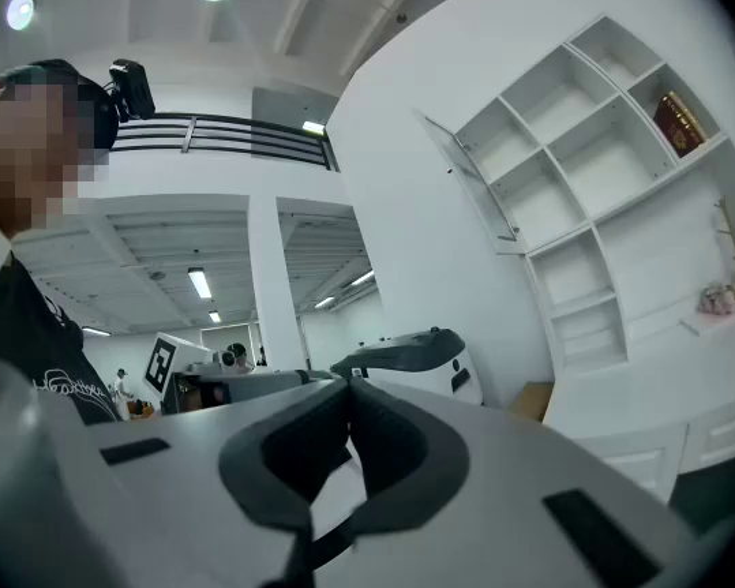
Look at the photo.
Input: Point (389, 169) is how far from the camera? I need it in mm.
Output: Around 1464 mm.
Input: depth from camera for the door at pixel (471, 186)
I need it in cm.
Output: The door at pixel (471, 186) sits about 58.9 cm away.
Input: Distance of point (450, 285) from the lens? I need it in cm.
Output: 121.6 cm.
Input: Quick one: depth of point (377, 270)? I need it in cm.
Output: It's about 176.4 cm away.
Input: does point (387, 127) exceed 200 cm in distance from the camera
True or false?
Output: false
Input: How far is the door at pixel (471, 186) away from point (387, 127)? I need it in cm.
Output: It's about 128.8 cm.
